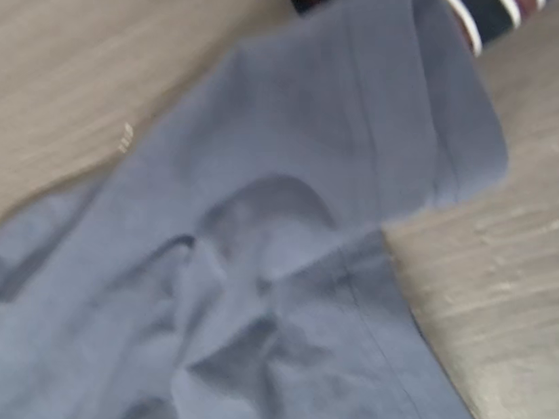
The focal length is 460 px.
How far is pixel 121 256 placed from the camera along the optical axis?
0.20 meters

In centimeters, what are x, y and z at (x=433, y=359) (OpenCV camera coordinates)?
(5.8, 5.4, 18.8)

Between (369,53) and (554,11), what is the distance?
0.07m

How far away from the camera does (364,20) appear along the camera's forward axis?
148 millimetres

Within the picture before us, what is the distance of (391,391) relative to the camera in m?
0.19

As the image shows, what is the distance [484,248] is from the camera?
181 mm

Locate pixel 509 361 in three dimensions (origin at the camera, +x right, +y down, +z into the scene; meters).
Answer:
(0.084, 0.052, 0.185)

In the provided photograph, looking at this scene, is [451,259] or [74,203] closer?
[451,259]

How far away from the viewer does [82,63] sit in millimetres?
195

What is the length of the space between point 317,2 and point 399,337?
122 mm

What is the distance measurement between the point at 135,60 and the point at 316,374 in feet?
0.48

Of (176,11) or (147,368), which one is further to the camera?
(147,368)

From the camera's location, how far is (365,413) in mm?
195

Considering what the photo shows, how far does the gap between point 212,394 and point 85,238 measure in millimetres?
89

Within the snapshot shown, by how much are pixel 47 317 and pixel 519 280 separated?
0.21 meters

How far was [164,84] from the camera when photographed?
0.19 metres

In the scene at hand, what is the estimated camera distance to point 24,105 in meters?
0.20

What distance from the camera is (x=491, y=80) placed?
0.17 meters

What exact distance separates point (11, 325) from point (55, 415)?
4.8 centimetres

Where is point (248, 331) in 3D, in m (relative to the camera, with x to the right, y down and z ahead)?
(-0.015, 0.049, 0.199)
